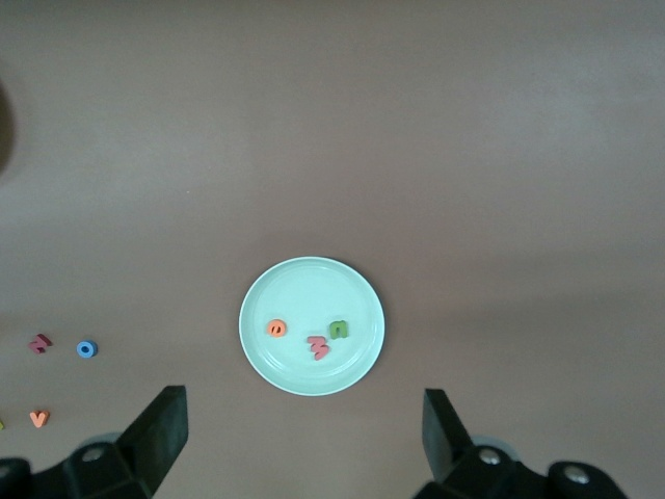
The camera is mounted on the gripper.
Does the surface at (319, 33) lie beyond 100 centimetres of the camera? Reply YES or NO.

NO.

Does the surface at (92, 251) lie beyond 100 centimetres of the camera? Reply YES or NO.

NO.

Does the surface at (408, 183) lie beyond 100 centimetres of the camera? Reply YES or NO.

NO.

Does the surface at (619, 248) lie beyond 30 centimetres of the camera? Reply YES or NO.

YES.

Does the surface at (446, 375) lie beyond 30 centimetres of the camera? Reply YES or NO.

YES.

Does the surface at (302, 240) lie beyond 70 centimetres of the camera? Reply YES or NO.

NO.

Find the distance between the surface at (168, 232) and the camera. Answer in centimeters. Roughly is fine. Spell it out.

Fifty-six centimetres.

